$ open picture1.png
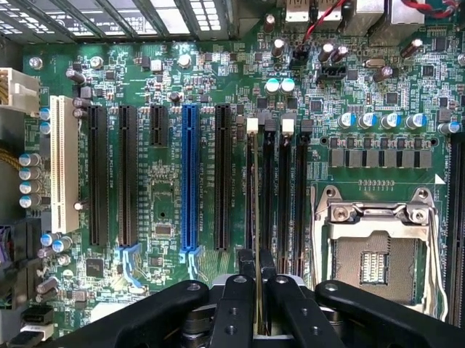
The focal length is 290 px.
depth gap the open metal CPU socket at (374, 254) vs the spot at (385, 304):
0.085 m
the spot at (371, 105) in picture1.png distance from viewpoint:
0.175 m
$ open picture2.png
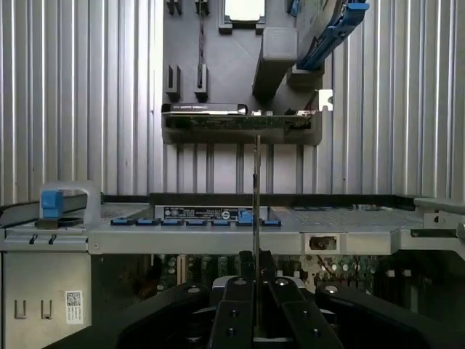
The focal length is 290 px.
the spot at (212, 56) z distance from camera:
0.367 m
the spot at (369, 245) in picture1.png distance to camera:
0.176 m
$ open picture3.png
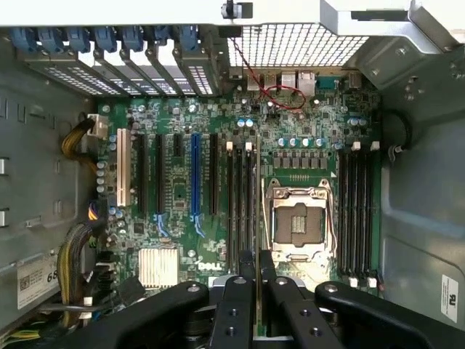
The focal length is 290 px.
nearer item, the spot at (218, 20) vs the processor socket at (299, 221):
The spot at (218, 20)
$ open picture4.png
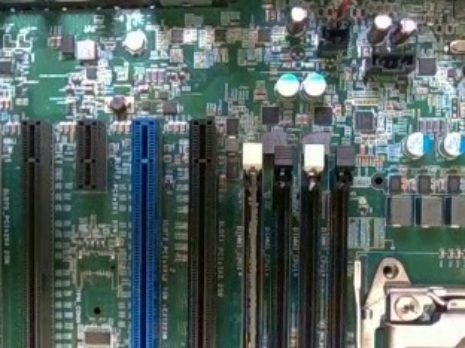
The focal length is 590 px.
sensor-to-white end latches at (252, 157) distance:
0.200 m
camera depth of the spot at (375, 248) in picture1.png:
0.176 m
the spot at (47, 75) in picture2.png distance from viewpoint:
0.374 m
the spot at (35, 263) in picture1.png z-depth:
0.187 m
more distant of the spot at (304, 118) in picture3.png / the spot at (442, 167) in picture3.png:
The spot at (304, 118) in picture3.png
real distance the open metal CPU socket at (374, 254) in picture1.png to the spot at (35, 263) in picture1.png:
0.218 m
